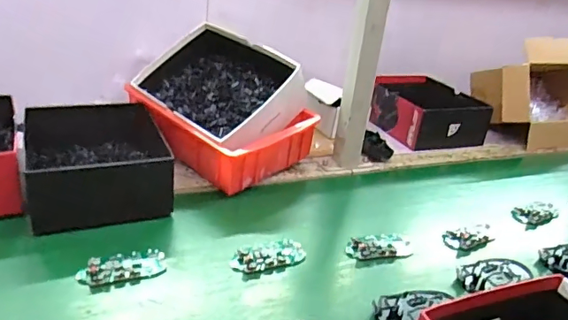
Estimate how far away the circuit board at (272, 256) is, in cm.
64.0
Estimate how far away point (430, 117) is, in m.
1.023
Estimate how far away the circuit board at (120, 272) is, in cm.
58.5
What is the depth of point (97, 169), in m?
0.680
